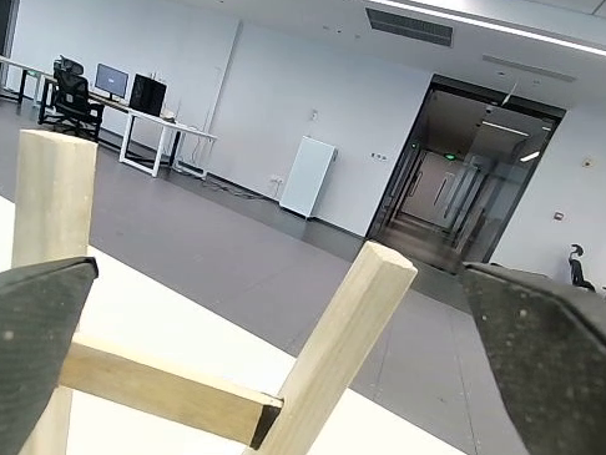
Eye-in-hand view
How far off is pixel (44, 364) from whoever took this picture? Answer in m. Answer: 0.070 metres
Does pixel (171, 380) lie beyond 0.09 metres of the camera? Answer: yep
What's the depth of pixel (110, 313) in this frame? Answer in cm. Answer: 44.4 centimetres
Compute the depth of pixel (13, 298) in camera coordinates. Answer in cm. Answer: 6.2 centimetres
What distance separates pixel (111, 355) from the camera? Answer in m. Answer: 0.175 metres
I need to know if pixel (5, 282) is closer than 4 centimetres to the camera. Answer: nope
